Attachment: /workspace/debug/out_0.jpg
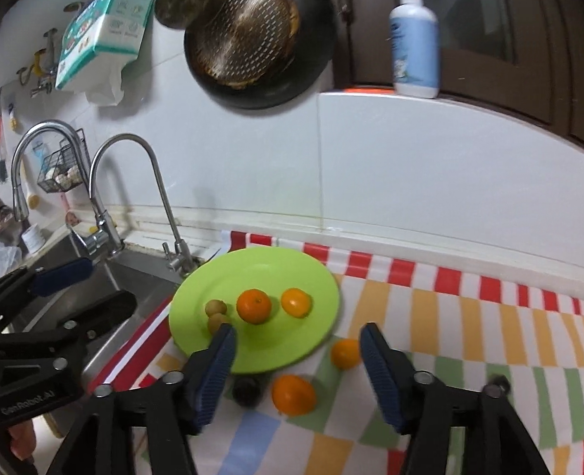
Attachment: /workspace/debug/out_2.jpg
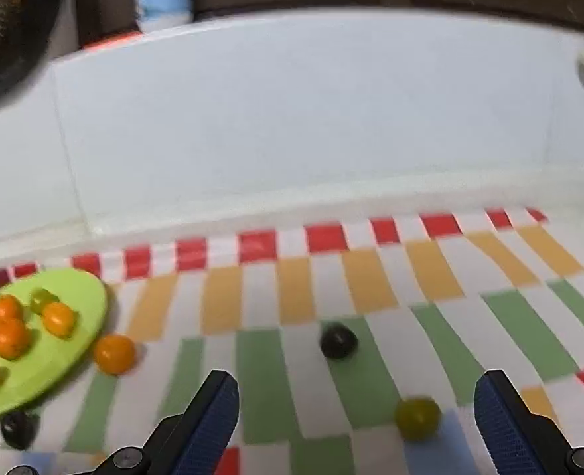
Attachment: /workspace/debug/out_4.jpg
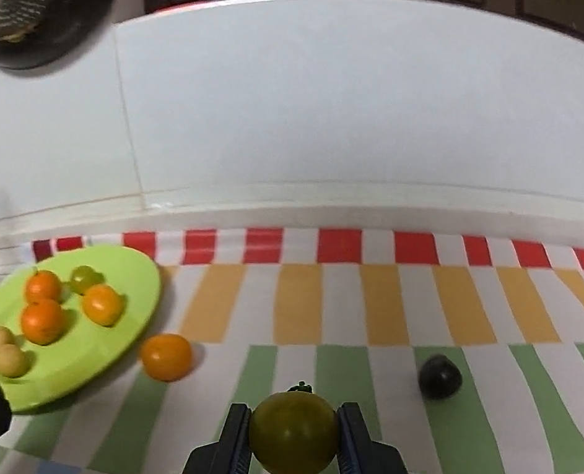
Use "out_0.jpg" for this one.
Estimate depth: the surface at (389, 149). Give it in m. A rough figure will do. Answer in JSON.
{"result_m": 0.29}
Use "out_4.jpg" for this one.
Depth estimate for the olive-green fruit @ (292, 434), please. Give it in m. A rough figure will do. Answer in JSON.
{"result_m": 0.09}
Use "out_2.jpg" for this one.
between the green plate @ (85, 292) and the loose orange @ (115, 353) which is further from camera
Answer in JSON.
{"result": "green plate"}
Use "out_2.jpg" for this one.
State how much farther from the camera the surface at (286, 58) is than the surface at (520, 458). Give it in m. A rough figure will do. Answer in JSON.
{"result_m": 0.32}
